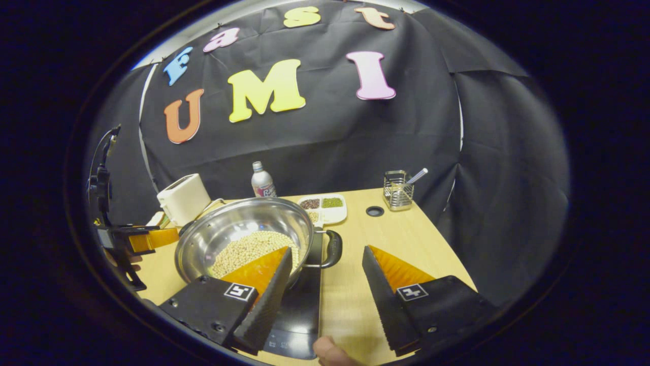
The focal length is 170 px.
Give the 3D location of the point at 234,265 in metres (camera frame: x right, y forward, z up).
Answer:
(-0.174, 0.238, -0.169)

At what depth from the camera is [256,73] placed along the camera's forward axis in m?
0.526

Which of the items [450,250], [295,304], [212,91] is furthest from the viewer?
[212,91]

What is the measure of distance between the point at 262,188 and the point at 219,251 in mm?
237

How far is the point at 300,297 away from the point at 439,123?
2.786 ft

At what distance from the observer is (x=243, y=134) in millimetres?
646

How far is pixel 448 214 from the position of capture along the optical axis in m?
0.735

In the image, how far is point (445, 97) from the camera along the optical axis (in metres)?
0.500

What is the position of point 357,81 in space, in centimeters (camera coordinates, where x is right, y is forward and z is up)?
(12.9, 54.5, 50.2)

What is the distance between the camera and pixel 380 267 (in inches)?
3.98

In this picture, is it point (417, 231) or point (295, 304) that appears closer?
point (295, 304)

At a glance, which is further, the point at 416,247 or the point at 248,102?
the point at 248,102

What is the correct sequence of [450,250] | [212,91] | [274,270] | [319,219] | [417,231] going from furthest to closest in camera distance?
[212,91], [319,219], [417,231], [450,250], [274,270]

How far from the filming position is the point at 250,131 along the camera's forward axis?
646 mm

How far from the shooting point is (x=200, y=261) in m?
0.221

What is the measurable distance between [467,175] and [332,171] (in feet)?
2.200

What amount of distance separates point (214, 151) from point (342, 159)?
24.92 inches

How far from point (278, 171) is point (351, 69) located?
620mm

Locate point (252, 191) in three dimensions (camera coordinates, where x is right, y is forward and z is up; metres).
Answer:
(-0.373, 0.755, -0.028)

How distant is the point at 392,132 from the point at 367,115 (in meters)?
0.135

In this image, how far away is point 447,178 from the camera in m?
0.673

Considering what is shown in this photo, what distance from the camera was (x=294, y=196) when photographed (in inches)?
24.66

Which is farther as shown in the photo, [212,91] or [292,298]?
[212,91]
